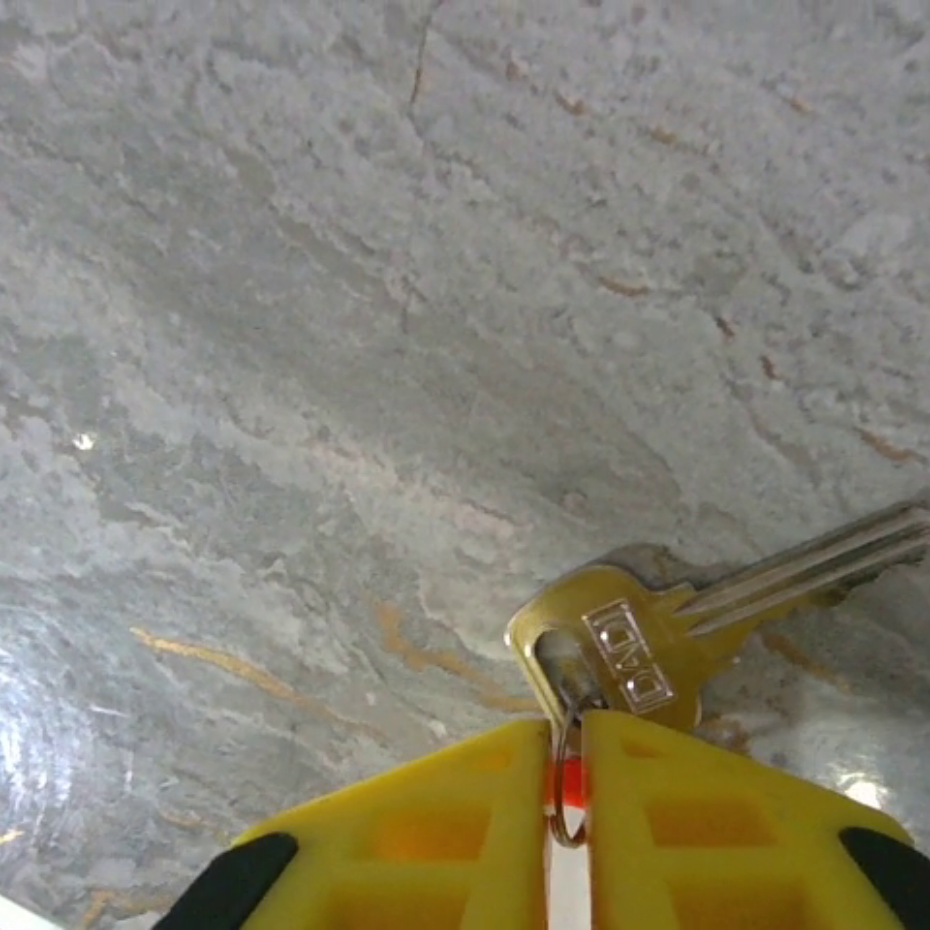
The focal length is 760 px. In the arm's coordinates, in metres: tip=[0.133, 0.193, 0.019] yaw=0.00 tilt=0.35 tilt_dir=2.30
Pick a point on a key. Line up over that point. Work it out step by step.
Key: at (599, 640)
Spot straight below the gripper: (582, 720)
Gap right in the picture: about 0.003 m
Gap up in the picture: about 0.012 m
Picture right, in the arm's axes = (cos(yaw), sin(yaw)) = (cos(0.00), sin(0.00)) = (1.000, 0.000)
Picture up, in the arm's axes = (-sin(yaw), cos(yaw)) = (0.000, 1.000)
Move = gap right * picture right + gap up * picture up = 0.003 * (1.000, 0.000) + 0.012 * (0.000, 1.000) = (0.003, 0.012) m
Target = tip + move = (0.133, 0.193) + (0.003, 0.012) = (0.136, 0.205) m
Length of the move = sqrt(0.003^2 + 0.012^2) = 0.012 m
Lined up to begin with (within 0.02 m)? 0.012 < 0.02, so yes
